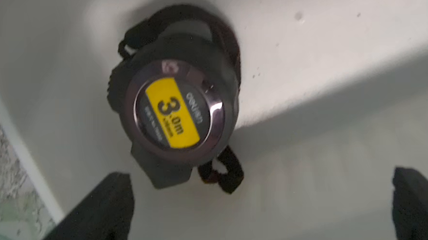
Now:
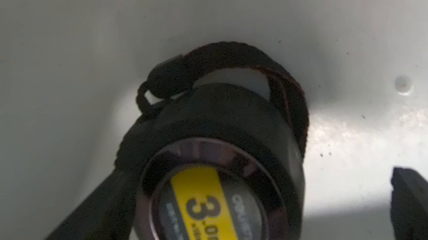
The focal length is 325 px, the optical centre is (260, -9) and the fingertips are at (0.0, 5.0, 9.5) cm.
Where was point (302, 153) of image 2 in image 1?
[238, 74]
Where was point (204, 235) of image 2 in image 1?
[172, 125]
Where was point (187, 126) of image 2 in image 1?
[151, 53]
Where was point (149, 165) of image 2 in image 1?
[130, 81]
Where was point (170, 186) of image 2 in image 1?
[145, 95]
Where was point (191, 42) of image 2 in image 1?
[152, 9]
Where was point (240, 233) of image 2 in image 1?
[195, 119]
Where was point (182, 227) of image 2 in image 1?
[157, 122]
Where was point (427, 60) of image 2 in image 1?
out of view
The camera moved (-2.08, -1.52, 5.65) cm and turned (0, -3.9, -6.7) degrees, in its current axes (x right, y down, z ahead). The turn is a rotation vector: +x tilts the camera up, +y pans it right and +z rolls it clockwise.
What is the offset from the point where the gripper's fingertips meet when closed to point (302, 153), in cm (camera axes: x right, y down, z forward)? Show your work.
In image 1: (238, 74)
Lens distortion: small
Corrected for the turn = (238, 74) rotated by (0, 3.9, 6.7) degrees = (251, 72)
Shift in y = 72 - 153 = -81 px
Pixels from centre = 72 - (-9) = 81 px
Depth = (focal length * move down - pixels from centre * move ahead) / shift = (325 * (-1.52) - 81 * 5.65) / (-81) = (-494 - 457.65) / (-81) = -951.65 / (-81) = 11.7 cm
Right of the camera ~ 1.5 cm
Down from the camera ~ 5.5 cm
Offset = (right, down, depth) - fingertips = (1.5, 5.5, 11.7) - (0.0, 5.0, 9.5) = (1.5, 0.5, 2.2) cm
Between the fingers? no
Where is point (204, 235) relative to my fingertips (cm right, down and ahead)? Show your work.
In image 1: (172, 125)
Lens distortion: small
Corrected for the turn = (172, 125) rotated by (0, 3.9, 6.7) degrees = (181, 113)
Shift in y = 113 - 235 = -122 px
Pixels from centre = 113 - (-9) = 122 px
Depth = (focal length * move down - pixels from centre * move ahead) / shift = (325 * (-1.52) - 122 * 5.65) / (-122) = (-494 - 689.3) / (-122) = -1183.3 / (-122) = 9.7 cm
Right of the camera ~ -1.7 cm
Down from the camera ~ 6.8 cm
Offset = (right, down, depth) - fingertips = (-1.7, 6.8, 9.7) - (0.0, 5.0, 9.5) = (-1.7, 1.8, 0.2) cm
Between the fingers? maybe
